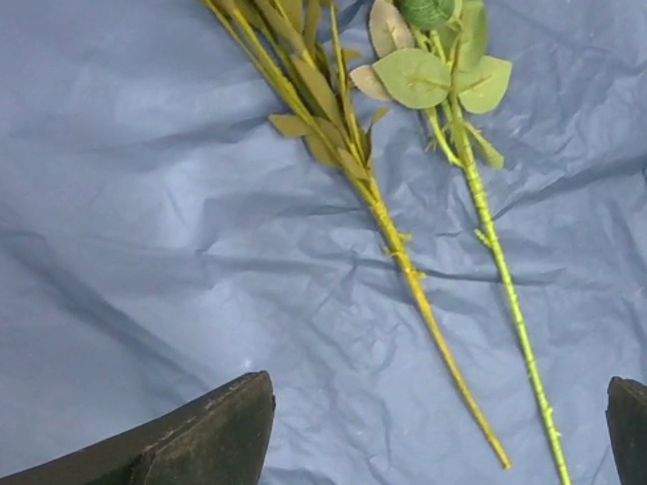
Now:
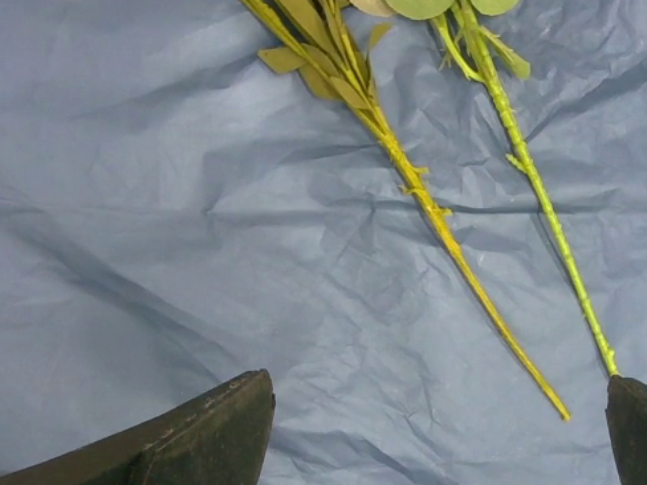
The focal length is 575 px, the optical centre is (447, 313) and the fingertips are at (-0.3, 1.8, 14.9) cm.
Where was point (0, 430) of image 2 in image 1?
out of view
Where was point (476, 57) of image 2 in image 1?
[459, 146]
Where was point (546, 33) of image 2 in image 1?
[516, 133]
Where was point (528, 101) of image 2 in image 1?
[497, 187]
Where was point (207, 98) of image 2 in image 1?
[215, 150]
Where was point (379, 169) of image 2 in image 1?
[364, 230]
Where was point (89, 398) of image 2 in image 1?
[66, 422]
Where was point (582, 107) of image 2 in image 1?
[540, 197]
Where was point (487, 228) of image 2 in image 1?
[452, 292]
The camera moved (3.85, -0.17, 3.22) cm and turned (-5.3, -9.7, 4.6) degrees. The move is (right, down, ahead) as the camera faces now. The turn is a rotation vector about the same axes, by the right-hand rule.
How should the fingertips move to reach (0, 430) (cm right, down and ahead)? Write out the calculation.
In image 1: out of view, so can't triangulate
Depth ≈ 25.4 cm
Right of the camera ≈ -20.1 cm
Down from the camera ≈ 5.2 cm
Offset = (right, down, depth) - fingertips = (-20.1, 5.2, 25.4) - (-0.3, 1.8, 14.9) = (-19.8, 3.4, 10.5) cm
Between the fingers? no
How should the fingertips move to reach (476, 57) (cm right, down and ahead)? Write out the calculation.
In image 1: (459, 146)
Lens distortion: small
Corrected for the turn = (459, 146) rotated by (5.3, 9.7, -4.6) degrees = (543, 79)
Shift in x = 543 - 476 = 67 px
Pixels from centre = 543 - 447 = 96 px
Depth = (focal length · move right - pixels from centre · move ahead) / shift = (575 · 3.85 - 96 · 3.22) / 67 = (2213.75 - 309.12) / 67 = 1904.63 / 67 = 28.4 cm
Right of the camera = (x - centre x) · depth / focal length = (476 - 447) · 28.4 / 575 = 1.4 cm
Down from the camera = (y - centre y) · depth / focal length = (57 - 313) · 28.4 / 575 = -12.6 cm
Offset = (right, down, depth) - fingertips = (1.4, -12.6, 28.4) - (-0.3, 1.8, 14.9) = (1.7, -14.4, 13.5) cm
Between the fingers? no
